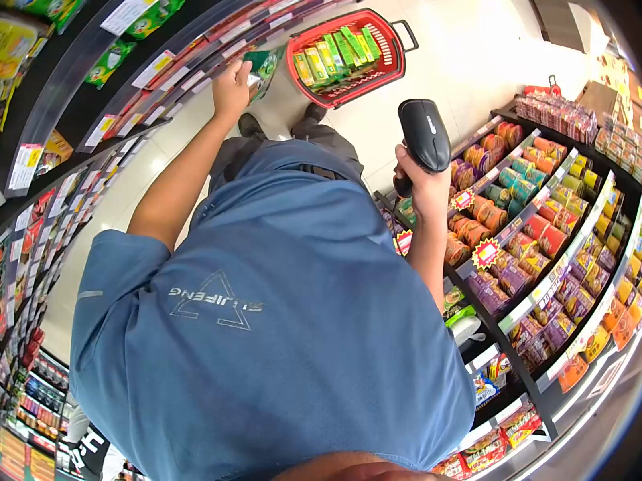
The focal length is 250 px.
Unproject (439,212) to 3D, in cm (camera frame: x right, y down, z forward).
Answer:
(17.2, -3.8, 32.6)

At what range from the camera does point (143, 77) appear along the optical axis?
1.033 feet

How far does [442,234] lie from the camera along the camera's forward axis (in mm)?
345

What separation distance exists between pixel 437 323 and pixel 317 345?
0.14 meters

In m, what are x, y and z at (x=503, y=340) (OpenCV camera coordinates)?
(0.622, 0.333, 0.608)

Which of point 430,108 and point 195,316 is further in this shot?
point 430,108

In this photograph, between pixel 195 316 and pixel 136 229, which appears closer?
pixel 195 316

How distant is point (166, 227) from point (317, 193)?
0.703ft

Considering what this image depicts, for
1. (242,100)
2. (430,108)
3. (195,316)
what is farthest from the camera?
(242,100)

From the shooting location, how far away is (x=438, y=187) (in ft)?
1.01

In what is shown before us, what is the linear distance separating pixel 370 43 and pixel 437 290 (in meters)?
0.95

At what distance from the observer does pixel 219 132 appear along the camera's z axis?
0.36 meters

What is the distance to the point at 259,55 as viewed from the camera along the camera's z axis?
1.127 ft

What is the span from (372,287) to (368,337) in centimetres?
5.3

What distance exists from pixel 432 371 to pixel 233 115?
456 mm

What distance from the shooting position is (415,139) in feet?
0.93

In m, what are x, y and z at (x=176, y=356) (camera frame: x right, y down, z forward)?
(-0.090, 0.076, 0.125)

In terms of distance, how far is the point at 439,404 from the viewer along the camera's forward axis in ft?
0.54

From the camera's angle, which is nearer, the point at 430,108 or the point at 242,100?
the point at 430,108

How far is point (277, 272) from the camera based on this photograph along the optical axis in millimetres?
203

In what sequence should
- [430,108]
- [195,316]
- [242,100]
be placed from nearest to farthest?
[195,316]
[430,108]
[242,100]

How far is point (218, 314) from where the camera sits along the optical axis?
0.16 metres

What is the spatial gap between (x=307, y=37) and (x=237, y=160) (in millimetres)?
704
